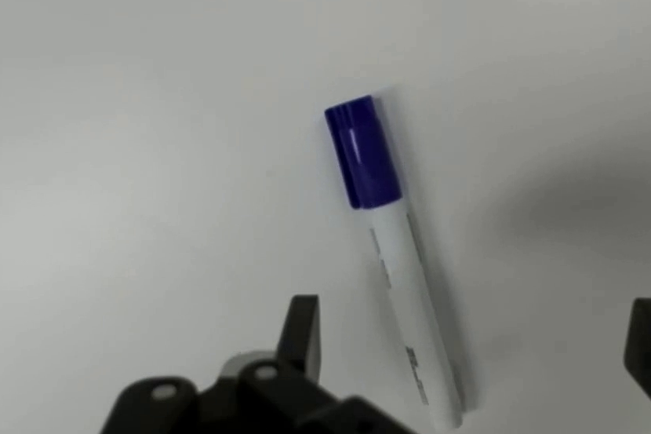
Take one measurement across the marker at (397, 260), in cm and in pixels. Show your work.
Physical size ≈ 13.2 cm
Edge pixels: (345, 103), (453, 427)
Size in pixels = sqrt((453 - 345)^2 + (427 - 103)^2) = 342 px
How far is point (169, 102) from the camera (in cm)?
21.8
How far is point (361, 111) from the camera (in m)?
0.199
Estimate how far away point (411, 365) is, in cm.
22.9
